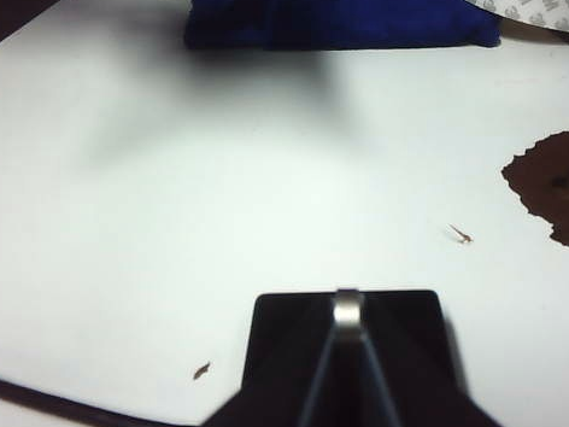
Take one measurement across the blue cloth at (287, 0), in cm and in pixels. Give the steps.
Real size ~ 19.6 cm
Edge pixels: (193, 0), (461, 0)
Size in pixels = 461 - 193 = 268 px
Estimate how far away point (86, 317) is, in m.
0.168
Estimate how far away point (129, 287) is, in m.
0.178
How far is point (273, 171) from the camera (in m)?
0.231
